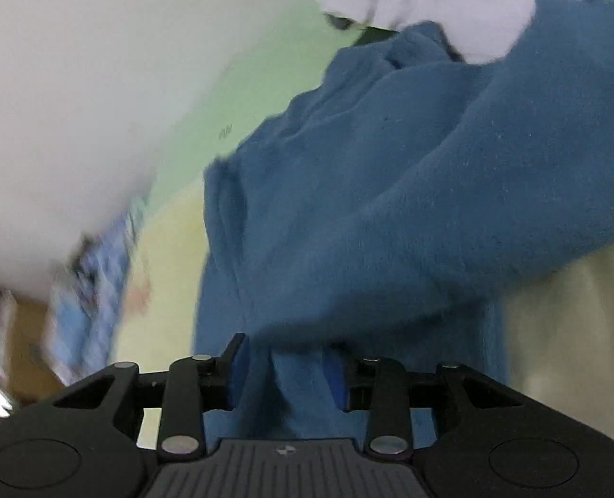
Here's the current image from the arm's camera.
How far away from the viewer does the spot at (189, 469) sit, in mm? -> Maybe 48 mm.
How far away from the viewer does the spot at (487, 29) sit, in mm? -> Maybe 150 mm.
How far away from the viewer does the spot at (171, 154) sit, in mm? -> Maybe 591 mm.
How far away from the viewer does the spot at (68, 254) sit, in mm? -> Maybe 1071 mm.
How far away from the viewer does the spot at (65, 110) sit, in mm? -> Maybe 547 mm.
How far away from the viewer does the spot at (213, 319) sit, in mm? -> Maybe 209 mm.
